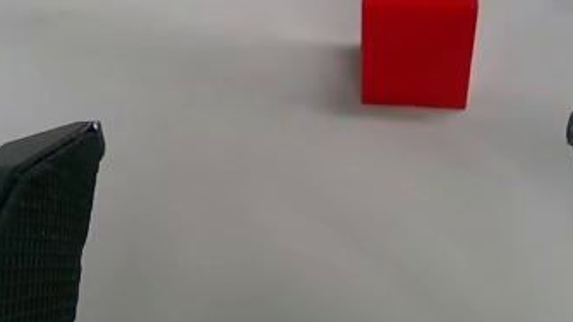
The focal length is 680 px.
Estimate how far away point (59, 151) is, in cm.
8.6
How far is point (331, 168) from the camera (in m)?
0.194
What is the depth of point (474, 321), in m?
0.150
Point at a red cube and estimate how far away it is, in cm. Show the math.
Pixel: (421, 5)
Edge pixels: (362, 23), (476, 23)
Size in pixels = 476 - 362 = 114 px
True size: about 3.2 cm
Distance from the camera = focal length * true size / size in pixels = 680 * 3.2 / 114 = 19.1 cm
